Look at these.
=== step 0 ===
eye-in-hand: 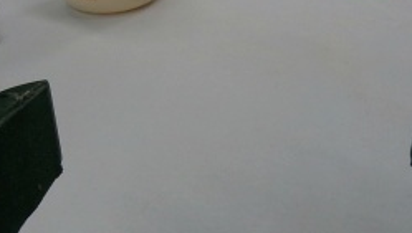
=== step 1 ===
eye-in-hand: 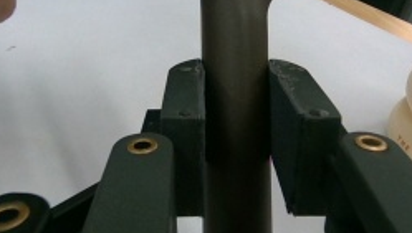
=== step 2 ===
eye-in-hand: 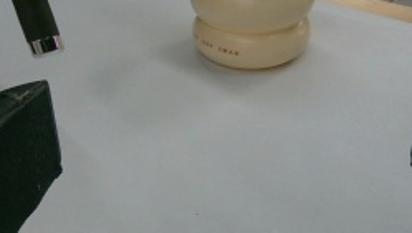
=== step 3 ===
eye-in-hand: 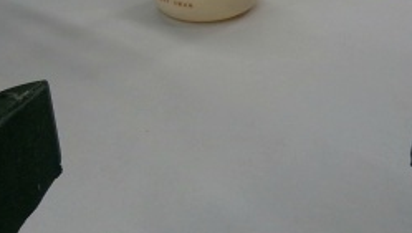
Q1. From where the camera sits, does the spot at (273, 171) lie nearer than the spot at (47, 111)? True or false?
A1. False.

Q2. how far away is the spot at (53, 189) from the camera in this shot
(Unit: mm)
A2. 181mm.

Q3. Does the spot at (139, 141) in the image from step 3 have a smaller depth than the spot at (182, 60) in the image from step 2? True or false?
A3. True.

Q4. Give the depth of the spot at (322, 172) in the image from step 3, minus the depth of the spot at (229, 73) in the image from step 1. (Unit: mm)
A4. 88mm.

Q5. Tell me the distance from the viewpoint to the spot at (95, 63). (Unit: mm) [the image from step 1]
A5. 308mm.

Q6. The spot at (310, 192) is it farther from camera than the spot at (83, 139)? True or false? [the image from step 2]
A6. False.

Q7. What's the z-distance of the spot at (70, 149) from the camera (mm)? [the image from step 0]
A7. 199mm.

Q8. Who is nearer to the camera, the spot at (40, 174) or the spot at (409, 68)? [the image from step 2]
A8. The spot at (40, 174).

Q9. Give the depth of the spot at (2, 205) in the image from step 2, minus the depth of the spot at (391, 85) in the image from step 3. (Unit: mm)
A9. -160mm.

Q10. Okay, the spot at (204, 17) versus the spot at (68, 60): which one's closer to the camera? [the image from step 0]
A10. The spot at (68, 60).

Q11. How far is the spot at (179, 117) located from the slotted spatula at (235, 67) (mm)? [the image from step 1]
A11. 25mm.

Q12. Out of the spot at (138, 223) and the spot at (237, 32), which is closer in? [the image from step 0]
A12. The spot at (138, 223).

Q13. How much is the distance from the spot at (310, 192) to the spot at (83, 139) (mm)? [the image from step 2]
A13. 145mm.

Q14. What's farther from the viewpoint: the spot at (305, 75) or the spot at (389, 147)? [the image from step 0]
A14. The spot at (305, 75).

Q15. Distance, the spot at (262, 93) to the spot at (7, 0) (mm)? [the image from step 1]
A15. 122mm.

